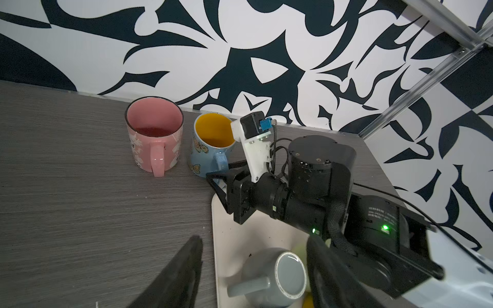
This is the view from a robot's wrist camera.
Question: Between the pink mug at <153, 114> and the grey mug at <273, 285>, which has the smaller pixel column number, counting from the image's left edge: the pink mug at <153, 114> or the grey mug at <273, 285>?
Answer: the pink mug

Question: Which edge of the photo, right or left, is the pink mug at <153, 114> farther from?
Answer: right

